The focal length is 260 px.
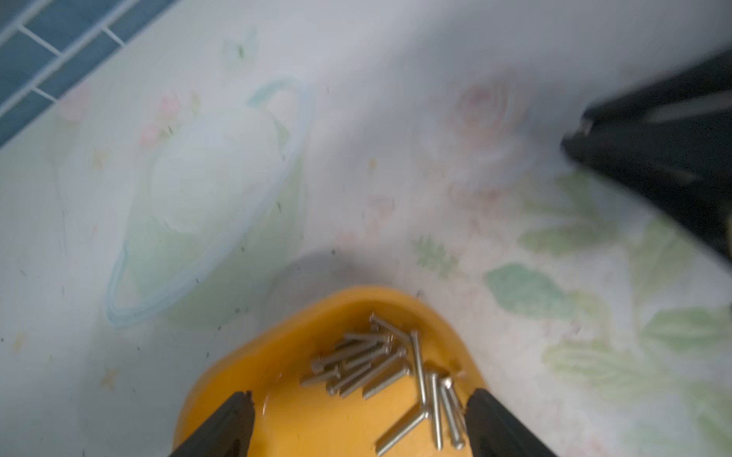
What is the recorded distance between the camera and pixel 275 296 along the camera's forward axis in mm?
203

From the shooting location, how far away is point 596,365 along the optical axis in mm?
154

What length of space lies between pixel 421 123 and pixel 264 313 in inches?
7.32

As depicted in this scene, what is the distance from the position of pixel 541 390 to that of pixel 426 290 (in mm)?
86

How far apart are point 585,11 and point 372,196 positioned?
197 millimetres

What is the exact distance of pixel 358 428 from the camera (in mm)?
168

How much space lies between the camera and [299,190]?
0.722 ft

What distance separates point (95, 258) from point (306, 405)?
0.259 m

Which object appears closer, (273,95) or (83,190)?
(273,95)

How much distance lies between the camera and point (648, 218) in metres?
0.165

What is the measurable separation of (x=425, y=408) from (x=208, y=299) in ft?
0.616

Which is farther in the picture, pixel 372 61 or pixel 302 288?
pixel 372 61

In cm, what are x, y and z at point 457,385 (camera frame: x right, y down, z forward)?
(5.9, 9.5, 16.5)

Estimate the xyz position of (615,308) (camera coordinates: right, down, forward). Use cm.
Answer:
(14.9, 4.5, 15.8)

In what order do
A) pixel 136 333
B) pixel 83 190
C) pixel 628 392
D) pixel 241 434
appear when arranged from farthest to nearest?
pixel 83 190, pixel 136 333, pixel 628 392, pixel 241 434

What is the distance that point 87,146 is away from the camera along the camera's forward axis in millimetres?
294

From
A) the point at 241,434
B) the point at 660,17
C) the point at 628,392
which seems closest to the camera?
the point at 241,434

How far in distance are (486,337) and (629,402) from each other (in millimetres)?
79

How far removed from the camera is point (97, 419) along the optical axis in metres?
0.214

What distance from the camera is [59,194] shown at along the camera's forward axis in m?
0.287

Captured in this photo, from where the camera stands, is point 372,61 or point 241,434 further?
point 372,61

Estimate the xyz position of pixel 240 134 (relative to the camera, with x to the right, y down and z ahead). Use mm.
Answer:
(-118, -81, 247)

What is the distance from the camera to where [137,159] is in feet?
0.888
